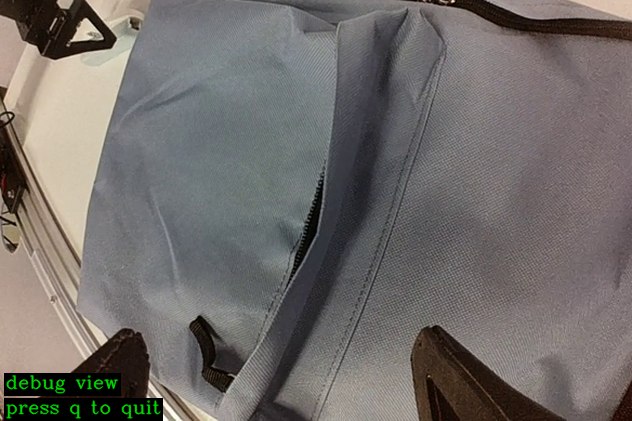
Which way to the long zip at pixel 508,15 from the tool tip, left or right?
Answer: right
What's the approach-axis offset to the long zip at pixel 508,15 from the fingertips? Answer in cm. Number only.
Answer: 11.9
